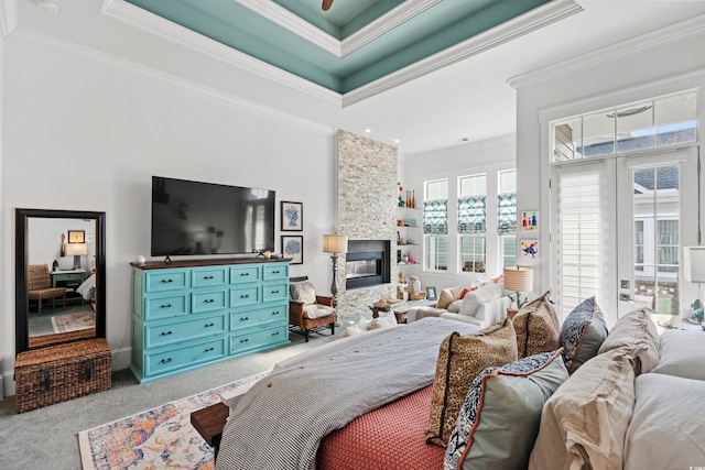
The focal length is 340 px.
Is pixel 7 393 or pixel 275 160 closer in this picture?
pixel 7 393

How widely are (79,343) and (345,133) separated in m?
4.48

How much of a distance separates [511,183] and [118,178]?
5974 mm

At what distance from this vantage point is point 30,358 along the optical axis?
109 inches

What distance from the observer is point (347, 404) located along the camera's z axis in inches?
53.9

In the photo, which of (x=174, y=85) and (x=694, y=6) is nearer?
(x=694, y=6)

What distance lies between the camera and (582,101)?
3385 millimetres

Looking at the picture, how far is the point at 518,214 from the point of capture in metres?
3.80

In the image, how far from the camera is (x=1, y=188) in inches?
111

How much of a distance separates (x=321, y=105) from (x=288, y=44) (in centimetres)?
97

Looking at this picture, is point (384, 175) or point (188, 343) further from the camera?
point (384, 175)

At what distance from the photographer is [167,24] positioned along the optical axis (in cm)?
289

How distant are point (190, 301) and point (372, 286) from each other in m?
3.59

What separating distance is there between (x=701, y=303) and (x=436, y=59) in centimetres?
305

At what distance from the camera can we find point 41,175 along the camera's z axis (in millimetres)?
3051

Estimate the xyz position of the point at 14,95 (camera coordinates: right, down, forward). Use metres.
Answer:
(-2.91, -1.20, 2.92)

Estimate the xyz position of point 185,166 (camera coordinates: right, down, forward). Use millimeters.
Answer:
(-1950, -798, 3971)

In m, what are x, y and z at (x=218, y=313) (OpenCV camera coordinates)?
(-1.46, 0.85, 3.71)

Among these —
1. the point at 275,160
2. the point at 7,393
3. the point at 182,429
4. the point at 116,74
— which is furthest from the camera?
the point at 275,160

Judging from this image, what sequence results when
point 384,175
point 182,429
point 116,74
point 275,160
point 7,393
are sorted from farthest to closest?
point 384,175 > point 275,160 > point 116,74 > point 7,393 > point 182,429

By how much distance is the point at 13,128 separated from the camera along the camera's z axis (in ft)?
9.59

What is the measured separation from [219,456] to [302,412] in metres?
0.44

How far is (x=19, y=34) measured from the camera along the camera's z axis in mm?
2908
